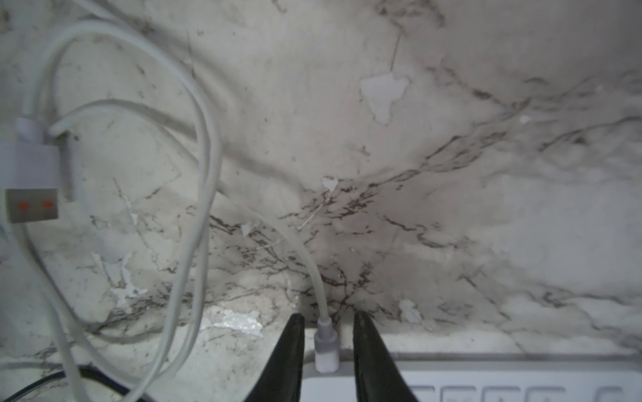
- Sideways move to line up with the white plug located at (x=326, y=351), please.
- Roughly 1 millimetre to the right.
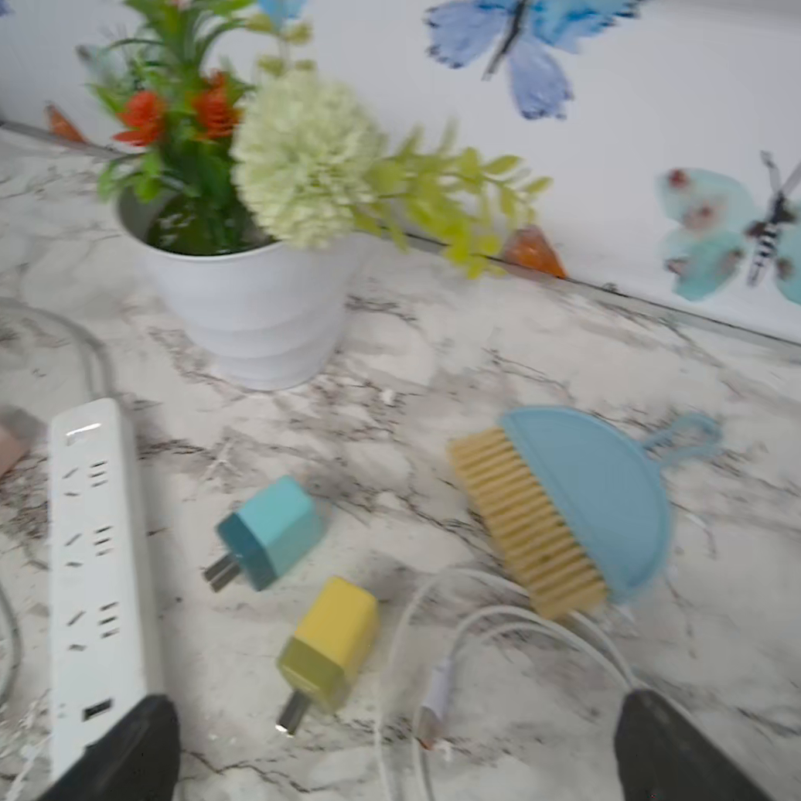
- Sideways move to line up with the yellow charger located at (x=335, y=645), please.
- Roughly 23 millimetres to the left.
